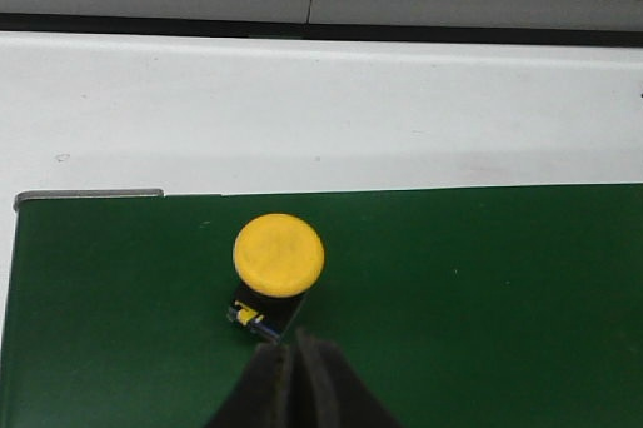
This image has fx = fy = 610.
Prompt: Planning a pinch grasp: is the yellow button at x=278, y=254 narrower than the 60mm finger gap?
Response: Yes.

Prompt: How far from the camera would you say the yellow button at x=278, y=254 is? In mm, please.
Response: 269mm.

